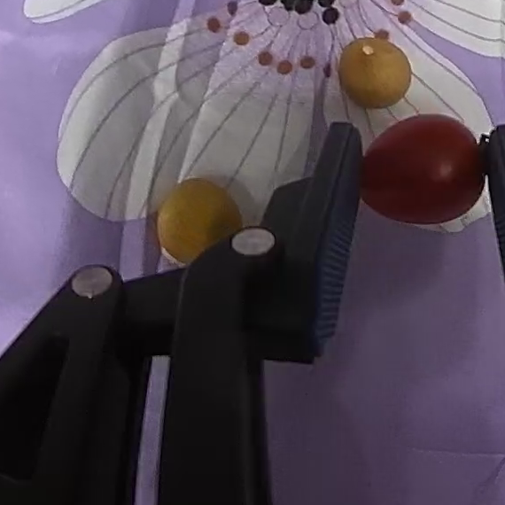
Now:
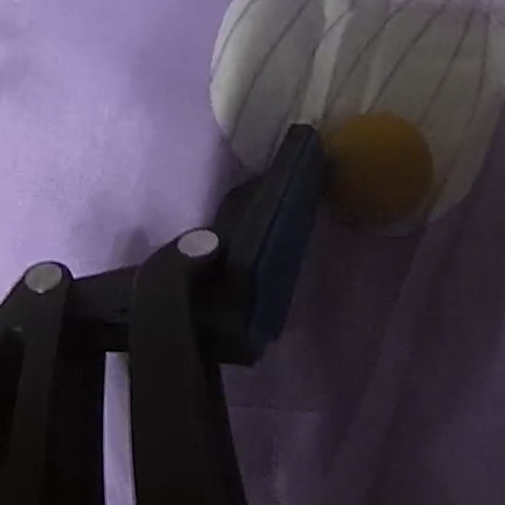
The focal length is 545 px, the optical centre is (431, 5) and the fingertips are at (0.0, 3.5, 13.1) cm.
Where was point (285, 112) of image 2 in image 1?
[117, 176]
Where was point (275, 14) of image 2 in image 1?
[106, 95]
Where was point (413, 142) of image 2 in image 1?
[223, 202]
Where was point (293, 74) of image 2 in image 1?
[125, 145]
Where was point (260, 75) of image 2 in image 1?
[91, 146]
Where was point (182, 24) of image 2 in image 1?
[44, 105]
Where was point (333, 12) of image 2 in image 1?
[161, 94]
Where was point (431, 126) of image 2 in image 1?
[237, 188]
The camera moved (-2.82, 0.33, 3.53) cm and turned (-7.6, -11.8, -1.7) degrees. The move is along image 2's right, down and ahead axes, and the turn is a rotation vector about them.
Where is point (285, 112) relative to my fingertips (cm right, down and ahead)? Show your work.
Same point in image 1: (117, 176)
Lens distortion: too large to triangulate
Estimated depth: about 11.6 cm
Right of the camera: about -3.2 cm
Down from the camera: about 2.4 cm
From the fingertips = (right, down, depth) - fingertips = (-3.2, 2.4, 11.6) - (0.0, 3.5, 13.1) = (-3.2, -1.1, -1.5) cm
Between the fingers? maybe
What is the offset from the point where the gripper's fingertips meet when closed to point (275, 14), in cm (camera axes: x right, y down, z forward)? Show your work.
Same point in image 1: (106, 95)
Lens distortion: too large to triangulate
Estimated depth: about 11.9 cm
Right of the camera = (x - centre x) * depth / focal length = (275 - 431) * 11.9 / 545 = -3.4 cm
Down from the camera = (y - centre y) * depth / focal length = (14 - 5) * 11.9 / 545 = 0.2 cm
From the fingertips = (right, down, depth) - fingertips = (-3.4, 0.2, 11.9) - (0.0, 3.5, 13.1) = (-3.4, -3.3, -1.2) cm
Between the fingers? no
